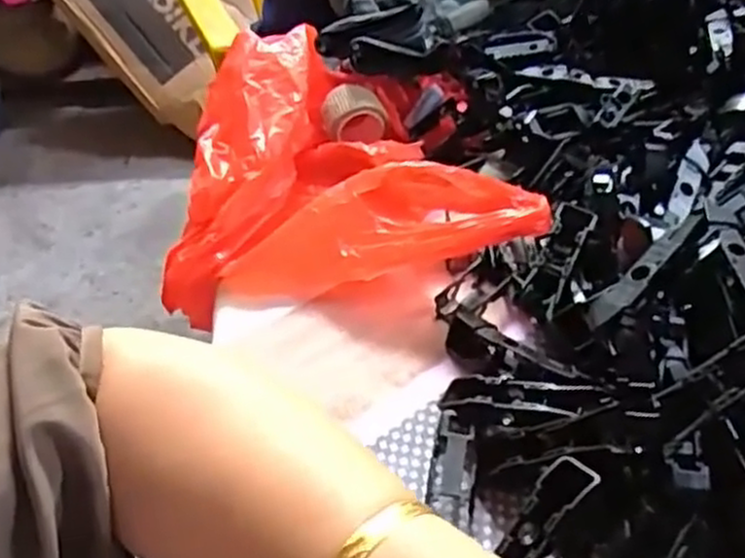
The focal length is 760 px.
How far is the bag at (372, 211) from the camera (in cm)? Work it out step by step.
Edges: (188, 196), (546, 198)
Real size: about 19.4 cm
Apparent size = sqrt((546 - 188)^2 + (198 - 196)^2) = 358 px
Distance from the camera = focal length * real size / apparent size = 760 * 19.4 / 358 = 41.2 cm
